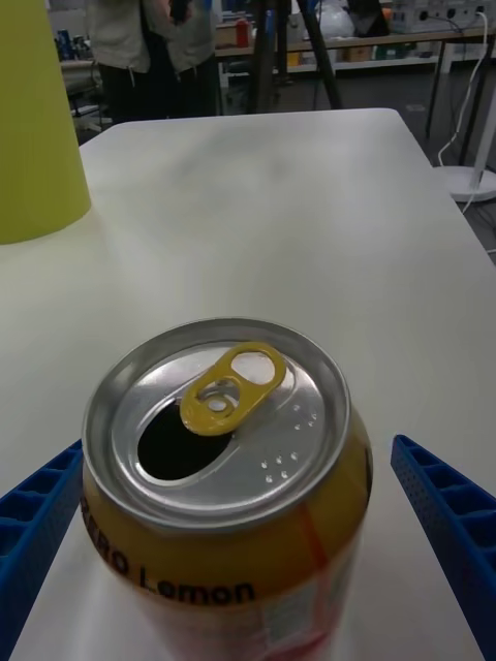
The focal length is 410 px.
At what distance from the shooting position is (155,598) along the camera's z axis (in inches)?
2.84

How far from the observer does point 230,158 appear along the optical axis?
64.0 cm

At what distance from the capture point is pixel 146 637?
0.516 feet

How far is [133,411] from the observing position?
89 mm

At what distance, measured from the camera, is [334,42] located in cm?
215.0

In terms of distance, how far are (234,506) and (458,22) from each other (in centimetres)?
277.7

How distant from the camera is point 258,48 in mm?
1209

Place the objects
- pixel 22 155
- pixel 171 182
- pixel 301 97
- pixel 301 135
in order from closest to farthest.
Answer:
1. pixel 22 155
2. pixel 171 182
3. pixel 301 135
4. pixel 301 97

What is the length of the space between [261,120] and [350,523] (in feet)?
2.93

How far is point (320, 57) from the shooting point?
1268 mm

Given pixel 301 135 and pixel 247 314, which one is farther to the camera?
pixel 301 135

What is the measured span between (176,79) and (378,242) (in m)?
1.79

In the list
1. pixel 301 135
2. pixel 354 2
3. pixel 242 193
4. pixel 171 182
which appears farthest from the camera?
pixel 354 2

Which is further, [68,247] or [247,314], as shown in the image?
[68,247]

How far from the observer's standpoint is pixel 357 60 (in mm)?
4523

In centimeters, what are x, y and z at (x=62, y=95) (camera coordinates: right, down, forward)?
(-20.2, -26.1, 44.3)

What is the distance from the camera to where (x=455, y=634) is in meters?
0.15

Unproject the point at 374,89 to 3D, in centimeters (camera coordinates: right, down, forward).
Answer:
(134.5, -255.8, 422.6)

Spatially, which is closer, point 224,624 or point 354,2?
point 224,624

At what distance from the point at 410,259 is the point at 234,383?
31.9cm

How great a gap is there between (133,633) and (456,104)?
4.04m

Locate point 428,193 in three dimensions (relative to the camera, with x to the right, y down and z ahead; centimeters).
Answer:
(21.2, -16.2, 46.9)

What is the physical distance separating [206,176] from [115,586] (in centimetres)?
53.3
